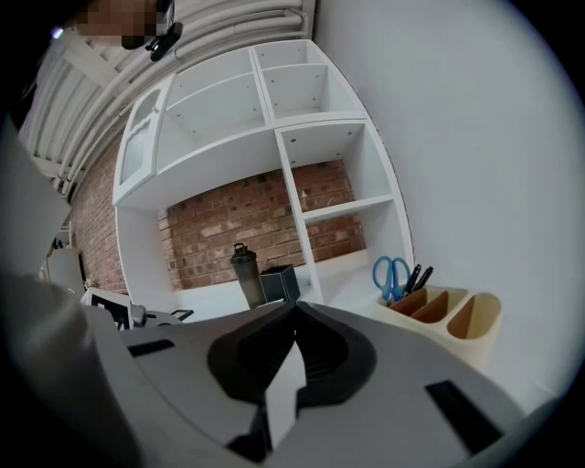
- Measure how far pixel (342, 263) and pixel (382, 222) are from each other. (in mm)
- I get 230 mm.
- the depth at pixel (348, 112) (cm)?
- 31.8 cm, roughly.
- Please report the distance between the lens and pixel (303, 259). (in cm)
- I'd say 62.0 cm.
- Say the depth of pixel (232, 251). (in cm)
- 61.9 cm.
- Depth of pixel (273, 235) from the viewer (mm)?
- Around 620 mm.
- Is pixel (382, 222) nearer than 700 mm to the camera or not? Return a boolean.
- True
